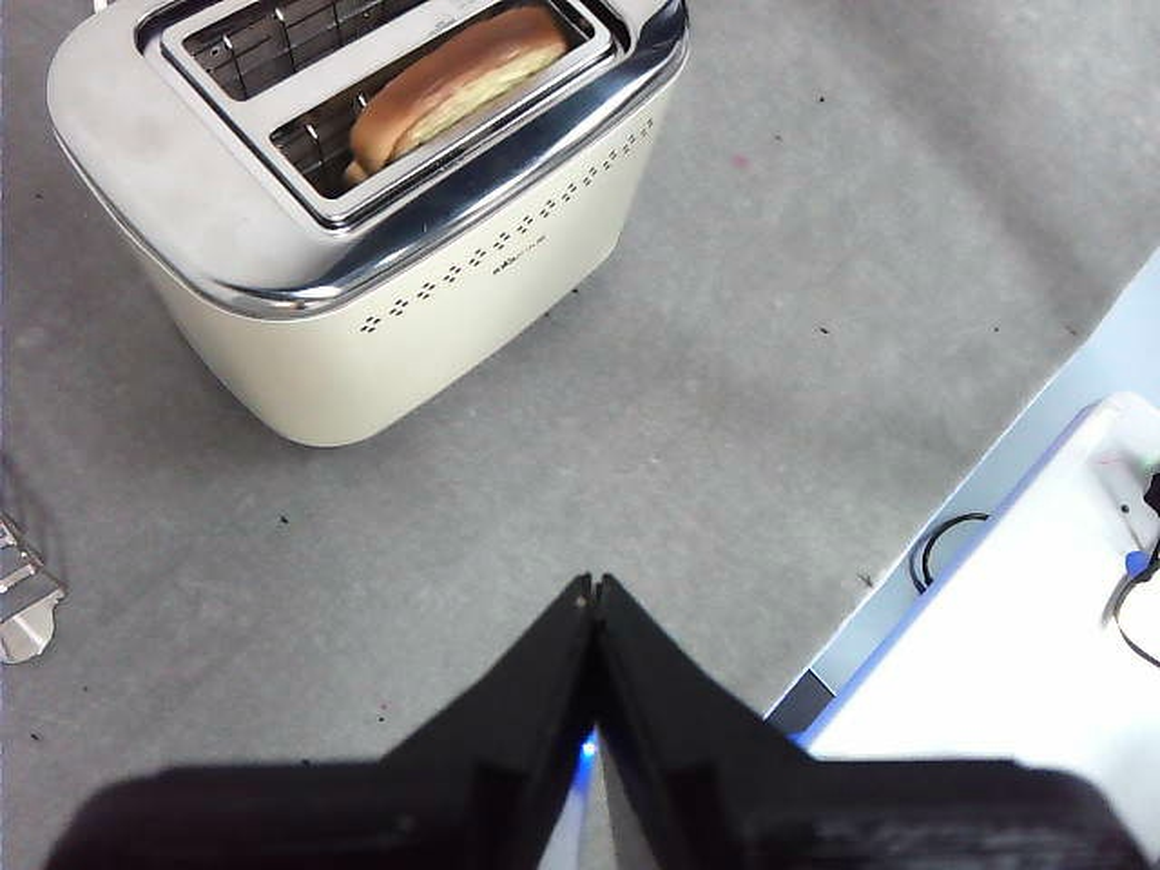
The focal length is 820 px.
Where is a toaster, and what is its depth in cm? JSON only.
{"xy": [365, 309], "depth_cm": 30.8}
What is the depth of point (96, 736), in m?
0.39
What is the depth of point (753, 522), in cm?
48.5
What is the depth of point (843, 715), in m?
0.46
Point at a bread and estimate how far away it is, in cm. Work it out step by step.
Position in the image: (452, 78)
Opposite edges: (426, 56), (463, 118)
Apparent span = √((463 - 426)² + (118 - 56)²) = 72 px
Real span ≈ 2.9 cm
Distance from the camera = focal length × real span / apparent span = 820 × 2.9 / 72 = 33.0 cm
